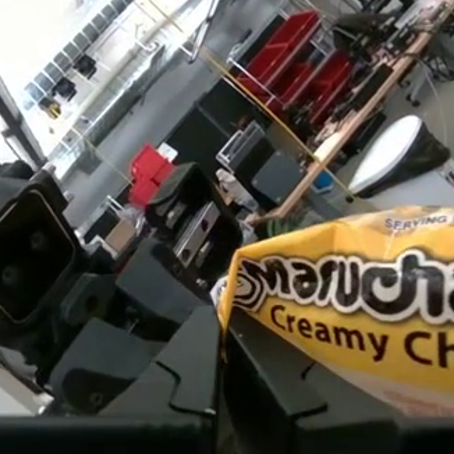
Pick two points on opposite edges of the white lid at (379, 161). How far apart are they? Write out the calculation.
Actual span ~ 44.2 cm
Edge pixels: (358, 191), (412, 116)
Apparent span = sqrt((412 - 358)**2 + (191 - 116)**2) = 92 px
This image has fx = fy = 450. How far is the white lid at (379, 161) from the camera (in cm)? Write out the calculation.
Depth = focal length * actual span / apparent span = 450 * 44.2 / 92 = 216.2 cm
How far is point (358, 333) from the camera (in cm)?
8.3
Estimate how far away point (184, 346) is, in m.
0.08
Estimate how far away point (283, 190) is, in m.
2.28
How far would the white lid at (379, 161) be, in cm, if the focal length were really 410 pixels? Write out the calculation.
Depth = focal length * actual span / apparent span = 410 * 44.2 / 92 = 197.0 cm
